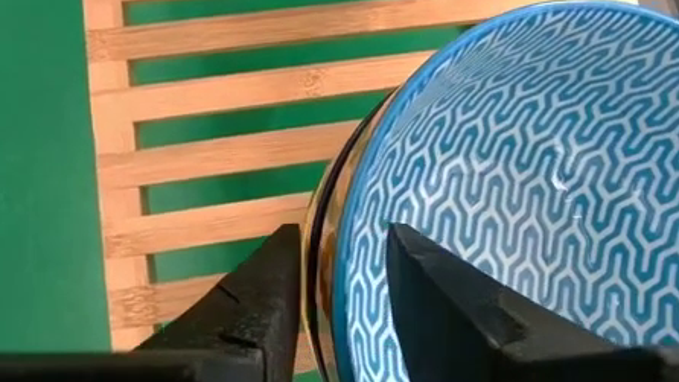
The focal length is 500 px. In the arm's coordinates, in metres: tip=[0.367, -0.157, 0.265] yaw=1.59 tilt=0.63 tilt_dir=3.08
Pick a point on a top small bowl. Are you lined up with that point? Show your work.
Top small bowl: pixel (579, 148)
Where the gripper would land, going straight down: (356, 256)
Gap right in the image: about 0.077 m
Gap up in the image: about 0.038 m
Image right, in the arm's axes = (cos(yaw), sin(yaw)) = (cos(1.59), sin(1.59)) = (-0.019, 1.000)
Image up, in the arm's axes = (-sin(yaw), cos(yaw)) = (-1.000, -0.019)
Move = gap right * image right + gap up * image up = 0.077 * (-0.019, 1.000) + 0.038 * (-1.000, -0.019) = (-0.039, 0.076) m
Goal = tip + move = (0.367, -0.157) + (-0.039, 0.076) = (0.328, -0.081) m
Length of the move = sqrt((-0.039)^2 + 0.076^2) = 0.085 m
Lined up (within 0.02 m)? 0.085 >= 0.02, so no
